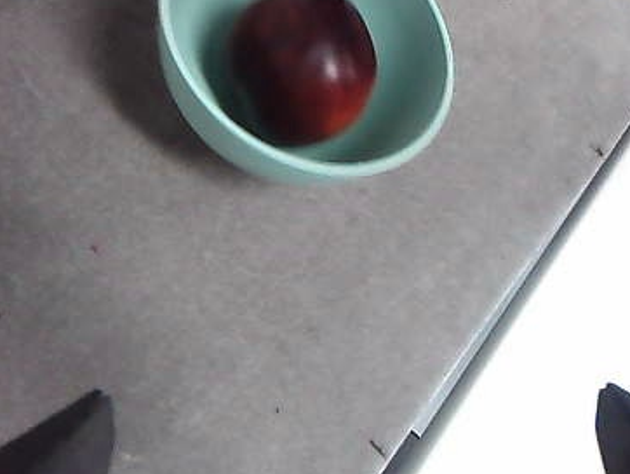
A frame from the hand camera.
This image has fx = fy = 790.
> how far is point [456, 448] from the bowl @ [305, 35] in real life
A rough figure will do.
19 cm.
> What is the distance between the camera and point [540, 65]? A rough figure will do.
45 cm.
> Please tell me the depth of point [49, 408] as seen from the camera. A rough figure will do.
29 cm.
> Point [451, 197] vs the bowl @ [305, 35]: is the first one farther from the camera?
Yes.
> What's the distance between point [49, 408] and point [549, 23]? A rough figure will do.
35 cm.
> Find the depth of point [195, 189]. A rough figure will do.
34 cm.
